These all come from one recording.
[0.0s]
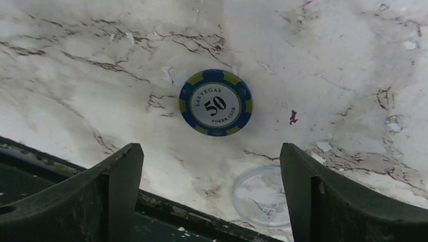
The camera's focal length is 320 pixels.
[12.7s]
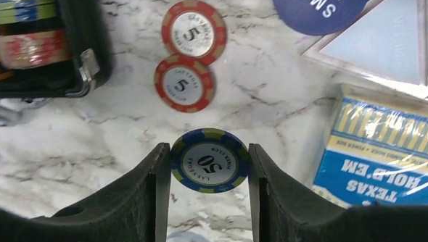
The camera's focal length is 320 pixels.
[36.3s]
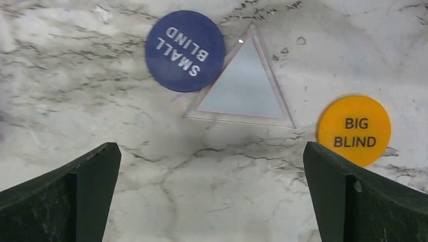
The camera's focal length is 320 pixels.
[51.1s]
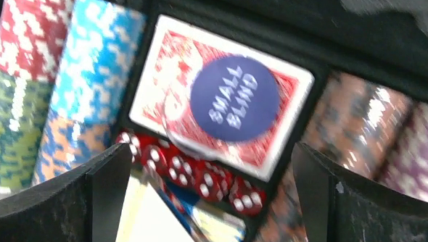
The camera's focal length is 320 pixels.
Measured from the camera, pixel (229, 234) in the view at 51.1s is 0.19m away.
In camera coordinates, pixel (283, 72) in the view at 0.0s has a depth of 0.16m.
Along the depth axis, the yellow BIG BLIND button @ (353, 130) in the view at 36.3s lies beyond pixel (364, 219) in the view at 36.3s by 0.11m.
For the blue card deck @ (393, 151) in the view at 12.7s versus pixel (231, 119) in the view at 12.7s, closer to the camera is the blue card deck @ (393, 151) in the view at 12.7s.
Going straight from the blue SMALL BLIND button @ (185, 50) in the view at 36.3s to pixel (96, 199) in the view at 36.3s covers 0.10m.
